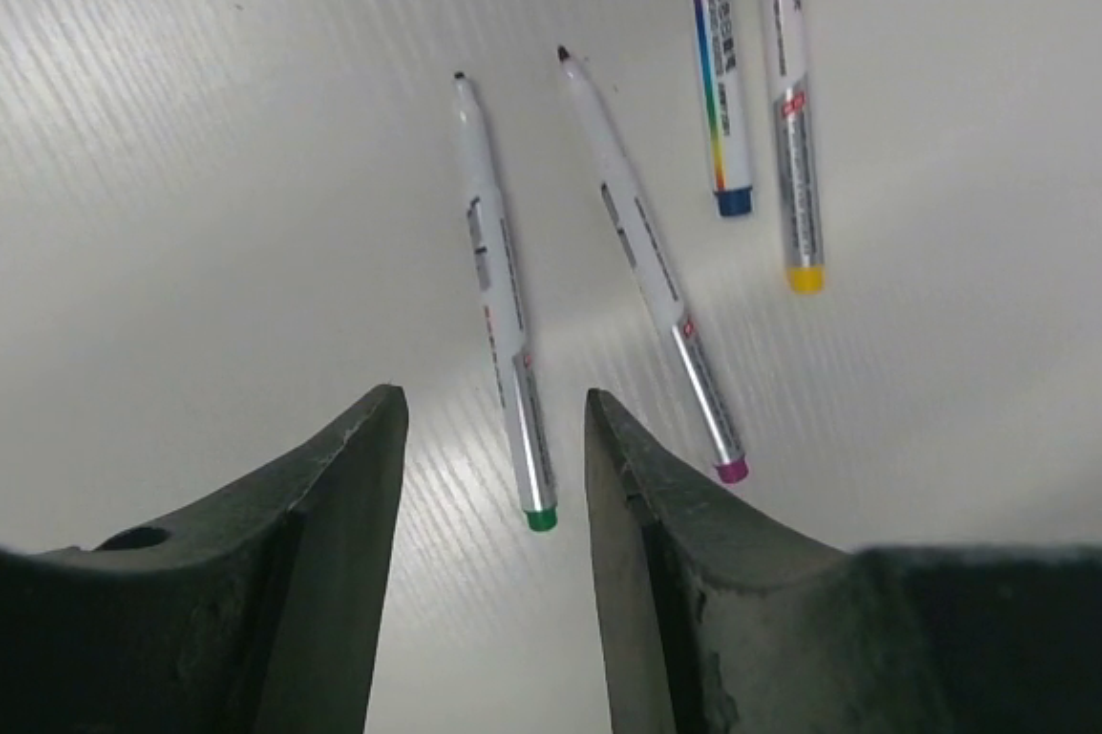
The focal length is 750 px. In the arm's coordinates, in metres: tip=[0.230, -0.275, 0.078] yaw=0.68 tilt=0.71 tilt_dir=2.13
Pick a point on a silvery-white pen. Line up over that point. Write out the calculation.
Silvery-white pen: pixel (617, 184)
Going straight down, the gripper lands at: (510, 345)
Gap right in the image ≈ 0.029 m
Gap up in the image ≈ 0.045 m
Image right, in the arm's axes = (cos(yaw), sin(yaw)) = (cos(0.68), sin(0.68)) = (0.778, 0.629)
Image up, in the arm's axes = (-sin(yaw), cos(yaw)) = (-0.629, 0.778)
Move = gap right × image right + gap up × image up = 0.029 × (0.778, 0.629) + 0.045 × (-0.629, 0.778) = (-0.006, 0.053) m
New position = tip + move = (0.230, -0.275) + (-0.006, 0.053) = (0.224, -0.222) m
Distance to move = √((-0.006)² + 0.053²) = 0.053 m
Lined up to begin with (within 0.02 m)? 0.053 ≥ 0.02, so no
